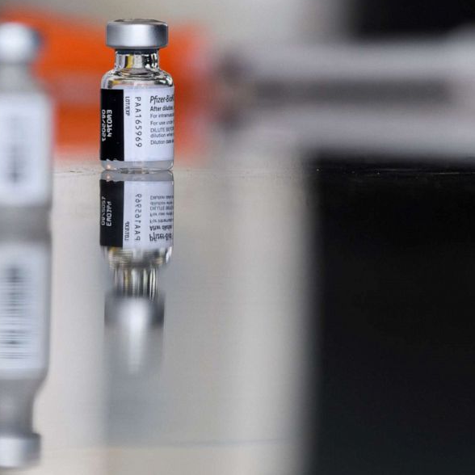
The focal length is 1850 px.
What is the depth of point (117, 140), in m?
0.40
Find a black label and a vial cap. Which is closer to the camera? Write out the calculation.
Black label: at (111, 125), depth ≈ 39.4 cm
Vial cap: at (6, 43), depth ≈ 34.0 cm
Depths: 34.0 < 39.4
Answer: vial cap
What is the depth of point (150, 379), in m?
0.25
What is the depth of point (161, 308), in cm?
28.8
